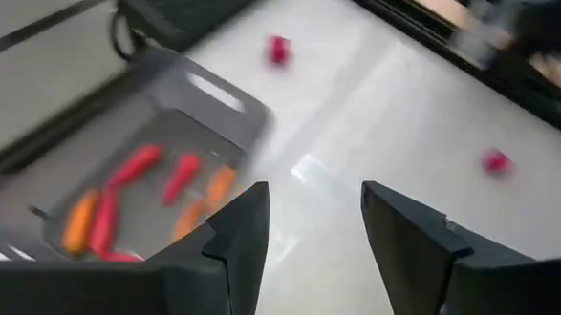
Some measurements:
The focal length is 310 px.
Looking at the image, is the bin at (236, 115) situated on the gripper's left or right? From what I can see, left.
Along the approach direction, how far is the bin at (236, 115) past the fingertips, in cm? The bin at (236, 115): 19.8 cm.
